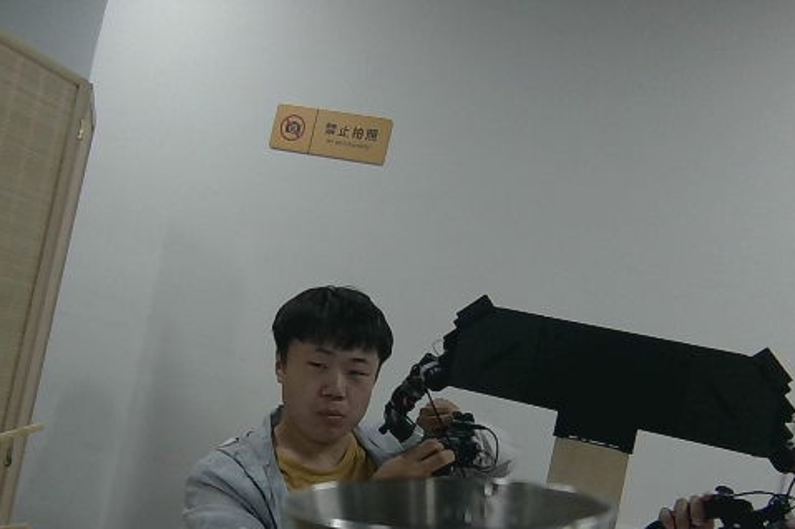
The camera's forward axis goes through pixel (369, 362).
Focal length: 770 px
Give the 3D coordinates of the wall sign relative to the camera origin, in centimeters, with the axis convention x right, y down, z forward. -21.2, -76.0, 252.0
